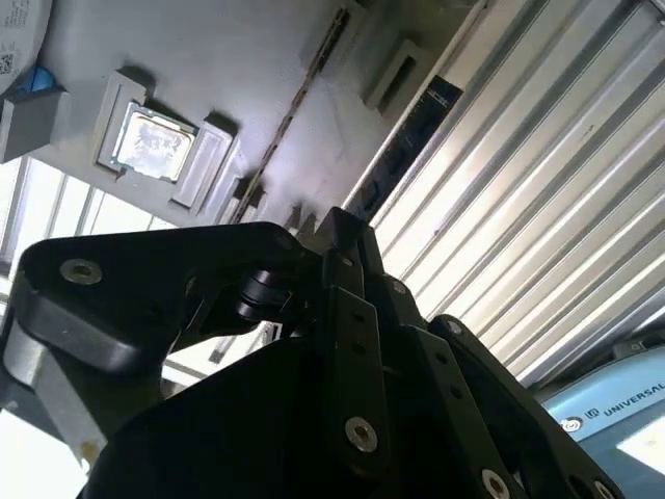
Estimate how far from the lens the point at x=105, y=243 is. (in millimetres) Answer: I'd estimate 82 millimetres.
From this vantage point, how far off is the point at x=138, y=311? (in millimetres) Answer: Depth: 72 millimetres.
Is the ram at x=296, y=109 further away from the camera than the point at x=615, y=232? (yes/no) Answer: No.
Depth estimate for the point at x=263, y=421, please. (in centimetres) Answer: Approximately 6.6 centimetres.
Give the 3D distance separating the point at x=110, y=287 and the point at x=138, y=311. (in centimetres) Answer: Around 0.7 centimetres.
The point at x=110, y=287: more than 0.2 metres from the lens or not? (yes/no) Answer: No.
